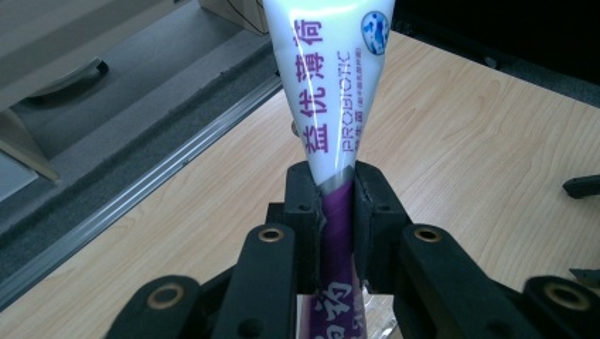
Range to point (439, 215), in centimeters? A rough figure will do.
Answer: 34
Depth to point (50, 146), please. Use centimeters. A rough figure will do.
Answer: 135
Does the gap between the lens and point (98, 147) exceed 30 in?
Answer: Yes.
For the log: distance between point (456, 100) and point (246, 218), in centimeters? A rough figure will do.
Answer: 32
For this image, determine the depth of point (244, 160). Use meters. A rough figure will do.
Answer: 0.41
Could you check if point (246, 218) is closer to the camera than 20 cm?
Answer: No.
